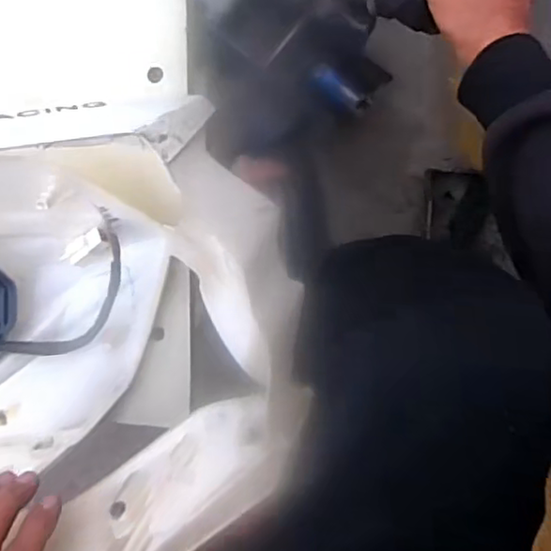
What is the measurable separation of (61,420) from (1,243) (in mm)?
138

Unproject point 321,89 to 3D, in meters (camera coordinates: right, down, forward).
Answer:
(0.045, -0.194, 0.662)

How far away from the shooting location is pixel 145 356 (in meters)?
0.484

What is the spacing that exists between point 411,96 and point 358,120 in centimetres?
6.1

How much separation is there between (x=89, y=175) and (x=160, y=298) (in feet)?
0.349

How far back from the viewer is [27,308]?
47.0cm

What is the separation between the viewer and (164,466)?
43.4 centimetres

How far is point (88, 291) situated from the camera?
479 mm

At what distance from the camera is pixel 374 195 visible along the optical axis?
2.496ft

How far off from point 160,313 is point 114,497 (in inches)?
4.91

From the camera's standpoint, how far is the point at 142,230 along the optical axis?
452 mm

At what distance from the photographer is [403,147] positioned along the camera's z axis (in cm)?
73.8

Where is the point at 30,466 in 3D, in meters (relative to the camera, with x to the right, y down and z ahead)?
(-0.178, 0.135, 0.465)

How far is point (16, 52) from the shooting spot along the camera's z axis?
1.437 feet

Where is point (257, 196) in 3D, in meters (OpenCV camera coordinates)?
(-0.011, -0.044, 0.354)

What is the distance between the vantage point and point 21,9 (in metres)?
0.431
